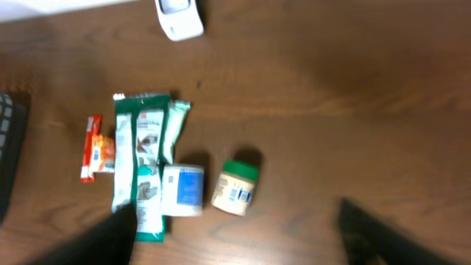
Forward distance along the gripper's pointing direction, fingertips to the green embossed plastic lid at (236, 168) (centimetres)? Approximately 27.0 centimetres.
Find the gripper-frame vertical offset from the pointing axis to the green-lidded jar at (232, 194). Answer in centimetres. Down by 18.6 centimetres.
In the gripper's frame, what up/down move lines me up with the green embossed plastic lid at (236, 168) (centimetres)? Down by 15.3 centimetres.
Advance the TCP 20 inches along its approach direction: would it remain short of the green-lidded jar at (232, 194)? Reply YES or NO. NO
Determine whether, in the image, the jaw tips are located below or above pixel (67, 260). Above.
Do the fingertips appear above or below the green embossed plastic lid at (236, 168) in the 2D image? Below.
